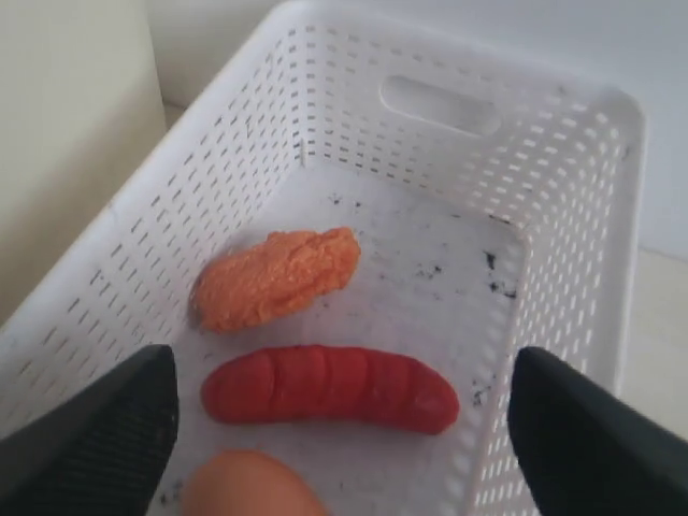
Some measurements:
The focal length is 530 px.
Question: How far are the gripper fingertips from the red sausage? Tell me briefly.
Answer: My estimate: 70 millimeters.

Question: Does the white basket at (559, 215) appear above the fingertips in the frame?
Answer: Yes.

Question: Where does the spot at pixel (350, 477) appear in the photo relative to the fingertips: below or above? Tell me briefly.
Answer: The spot at pixel (350, 477) appears below the fingertips in the photo.

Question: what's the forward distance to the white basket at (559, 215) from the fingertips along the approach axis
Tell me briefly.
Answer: 115 millimeters from the fingertips.

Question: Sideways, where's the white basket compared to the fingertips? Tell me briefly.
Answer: Around 93 millimeters right.

